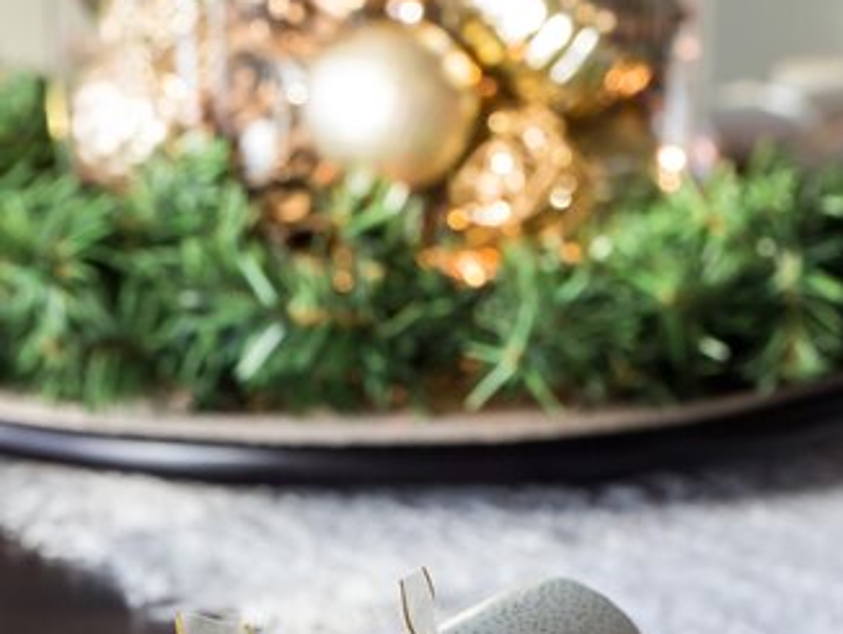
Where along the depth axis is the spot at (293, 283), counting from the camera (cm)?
It's about 143.3 cm away.
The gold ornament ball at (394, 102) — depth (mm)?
Maybe 1527 mm.
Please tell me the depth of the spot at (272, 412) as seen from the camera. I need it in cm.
The spot at (272, 412) sits about 149.7 cm away.
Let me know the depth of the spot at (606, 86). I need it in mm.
Looks like 1630 mm.
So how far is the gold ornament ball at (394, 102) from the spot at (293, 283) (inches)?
Close to 4.9 in.
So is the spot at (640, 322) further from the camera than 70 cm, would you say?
yes
